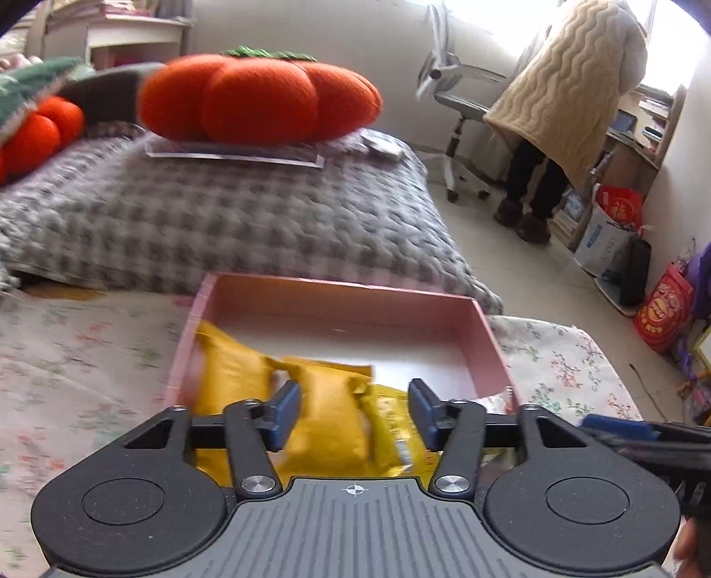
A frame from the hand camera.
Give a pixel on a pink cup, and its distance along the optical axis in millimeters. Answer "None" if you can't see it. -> None
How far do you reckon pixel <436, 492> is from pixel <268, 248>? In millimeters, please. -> 280
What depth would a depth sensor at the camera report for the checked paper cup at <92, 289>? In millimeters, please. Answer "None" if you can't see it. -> None
